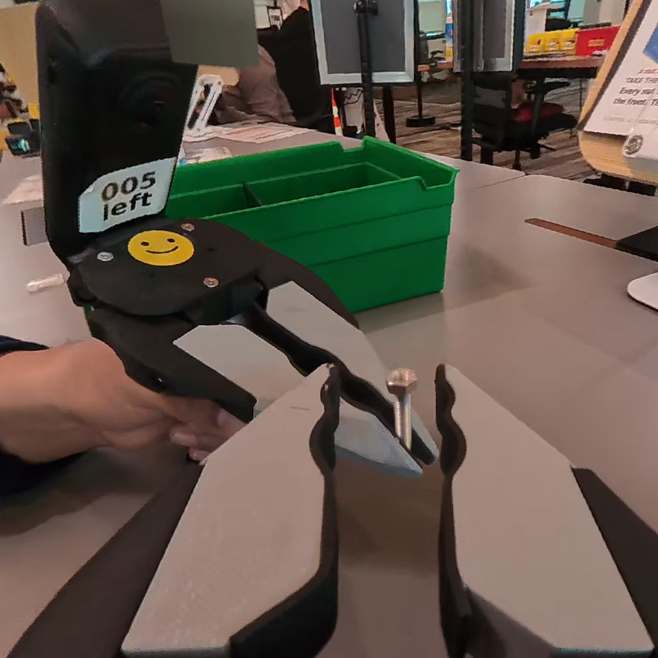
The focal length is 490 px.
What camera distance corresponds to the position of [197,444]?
0.801 feet

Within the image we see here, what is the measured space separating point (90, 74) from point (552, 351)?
298mm

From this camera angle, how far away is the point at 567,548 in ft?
0.222

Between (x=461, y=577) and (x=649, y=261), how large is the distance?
0.487 meters

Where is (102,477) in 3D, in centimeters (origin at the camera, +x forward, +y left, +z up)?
(29.3, 13.1, -8.9)

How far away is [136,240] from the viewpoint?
226 millimetres

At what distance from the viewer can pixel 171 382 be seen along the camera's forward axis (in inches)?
7.02

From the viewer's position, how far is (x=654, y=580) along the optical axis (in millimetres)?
61

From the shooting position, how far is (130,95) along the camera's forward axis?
0.181 meters

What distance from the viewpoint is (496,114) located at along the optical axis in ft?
9.230

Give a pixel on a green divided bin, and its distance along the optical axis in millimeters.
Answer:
(343,224), 385 millimeters

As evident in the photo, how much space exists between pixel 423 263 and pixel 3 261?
567 millimetres

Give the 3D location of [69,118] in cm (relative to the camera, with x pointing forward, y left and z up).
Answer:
(18.0, 8.0, 6.3)

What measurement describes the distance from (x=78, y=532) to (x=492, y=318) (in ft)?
1.043

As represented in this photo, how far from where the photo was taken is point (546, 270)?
45.9 centimetres
